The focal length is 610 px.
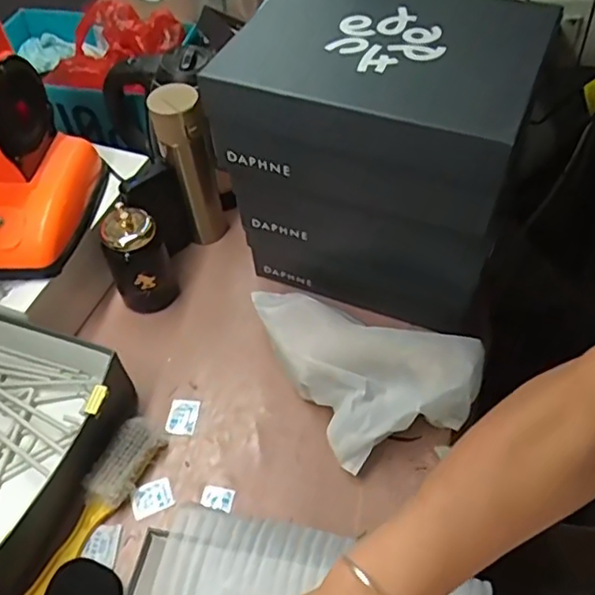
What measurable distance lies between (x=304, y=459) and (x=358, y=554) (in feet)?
1.136

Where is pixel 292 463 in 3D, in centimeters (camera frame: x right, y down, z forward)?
(-0.6, 19.5, 72.6)

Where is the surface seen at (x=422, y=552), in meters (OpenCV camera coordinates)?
(0.073, 0.150, 0.362)

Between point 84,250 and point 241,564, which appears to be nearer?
point 241,564

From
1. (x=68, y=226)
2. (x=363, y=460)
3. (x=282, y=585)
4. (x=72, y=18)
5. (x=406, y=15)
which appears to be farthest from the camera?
(x=72, y=18)

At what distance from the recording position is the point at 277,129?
58.1 centimetres

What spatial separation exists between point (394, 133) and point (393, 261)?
0.208m

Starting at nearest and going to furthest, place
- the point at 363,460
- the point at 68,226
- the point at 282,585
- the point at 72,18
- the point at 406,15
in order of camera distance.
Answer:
the point at 282,585 → the point at 406,15 → the point at 363,460 → the point at 68,226 → the point at 72,18

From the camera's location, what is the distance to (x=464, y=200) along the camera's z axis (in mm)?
568

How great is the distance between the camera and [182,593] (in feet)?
1.783

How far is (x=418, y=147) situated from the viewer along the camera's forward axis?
529 millimetres

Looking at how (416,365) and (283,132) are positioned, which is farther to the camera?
(416,365)

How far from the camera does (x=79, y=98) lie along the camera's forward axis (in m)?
0.928

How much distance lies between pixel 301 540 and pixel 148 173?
486 mm

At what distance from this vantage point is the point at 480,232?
594 mm

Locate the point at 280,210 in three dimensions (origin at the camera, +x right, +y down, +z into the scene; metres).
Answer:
(-0.019, -0.100, 0.696)

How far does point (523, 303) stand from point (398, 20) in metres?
0.531

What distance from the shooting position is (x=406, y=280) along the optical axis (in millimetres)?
740

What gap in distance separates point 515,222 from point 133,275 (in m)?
0.548

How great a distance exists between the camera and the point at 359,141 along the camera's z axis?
549 mm

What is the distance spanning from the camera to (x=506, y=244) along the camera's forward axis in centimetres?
91.8

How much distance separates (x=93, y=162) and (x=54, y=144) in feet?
0.196

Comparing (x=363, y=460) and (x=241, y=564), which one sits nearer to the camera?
(x=241, y=564)
